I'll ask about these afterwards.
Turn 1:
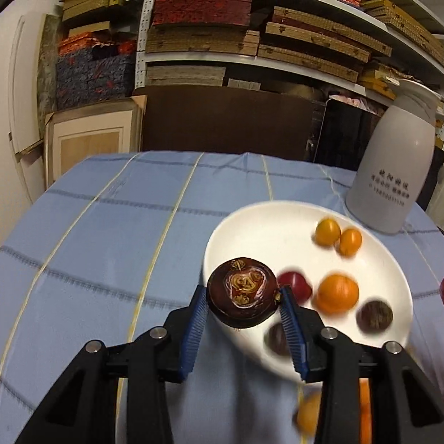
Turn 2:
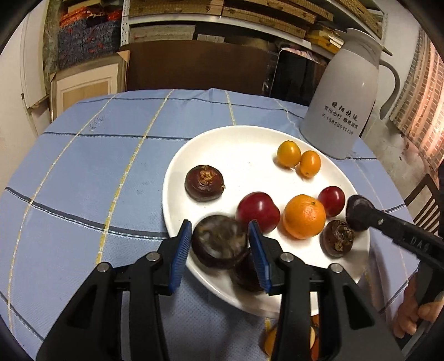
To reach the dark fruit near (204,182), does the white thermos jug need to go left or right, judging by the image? Left.
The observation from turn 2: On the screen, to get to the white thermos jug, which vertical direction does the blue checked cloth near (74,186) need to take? Up.
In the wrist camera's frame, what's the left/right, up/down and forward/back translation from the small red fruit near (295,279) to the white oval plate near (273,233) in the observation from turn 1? Left by 7 mm; up by 46 mm; forward by 105 mm.
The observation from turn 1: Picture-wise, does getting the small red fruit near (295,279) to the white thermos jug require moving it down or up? Up.
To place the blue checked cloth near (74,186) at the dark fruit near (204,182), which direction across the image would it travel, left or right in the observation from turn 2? Right.
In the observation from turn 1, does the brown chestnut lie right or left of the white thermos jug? Left.
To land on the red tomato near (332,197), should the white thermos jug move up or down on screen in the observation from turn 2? Down.
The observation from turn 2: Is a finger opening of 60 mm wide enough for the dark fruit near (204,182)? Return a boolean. True
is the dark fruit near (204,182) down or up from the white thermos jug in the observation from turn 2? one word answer Down.
